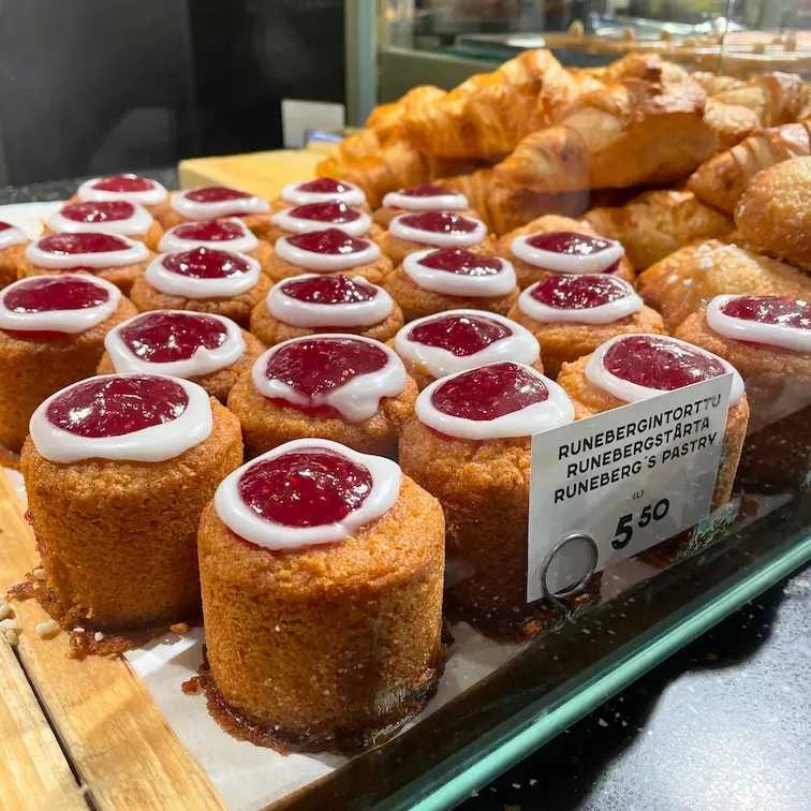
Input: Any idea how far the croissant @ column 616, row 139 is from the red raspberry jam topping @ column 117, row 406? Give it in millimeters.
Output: 283
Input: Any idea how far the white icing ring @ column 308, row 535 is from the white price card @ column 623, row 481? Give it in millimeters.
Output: 89
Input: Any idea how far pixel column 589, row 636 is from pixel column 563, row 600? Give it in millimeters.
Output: 12
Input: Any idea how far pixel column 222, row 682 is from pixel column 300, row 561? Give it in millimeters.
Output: 49
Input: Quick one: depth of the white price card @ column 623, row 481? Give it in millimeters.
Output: 328
